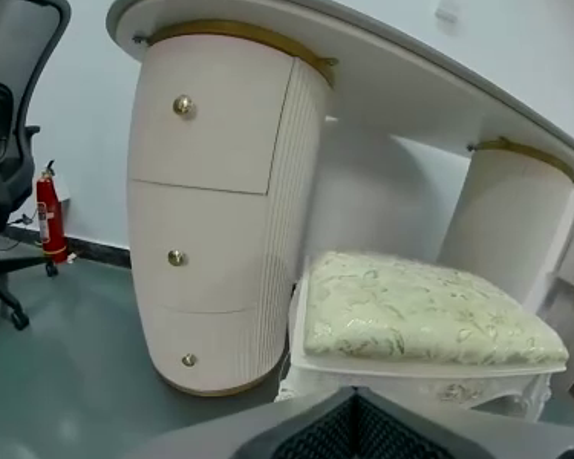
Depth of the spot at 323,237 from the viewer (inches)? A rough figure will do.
33 inches

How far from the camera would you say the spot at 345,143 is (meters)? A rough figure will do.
0.75 meters

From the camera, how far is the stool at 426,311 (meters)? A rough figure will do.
0.18 meters

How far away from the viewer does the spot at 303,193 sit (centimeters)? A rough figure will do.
46 centimeters

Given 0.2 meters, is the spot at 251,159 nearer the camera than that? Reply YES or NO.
NO

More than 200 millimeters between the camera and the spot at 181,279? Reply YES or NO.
YES

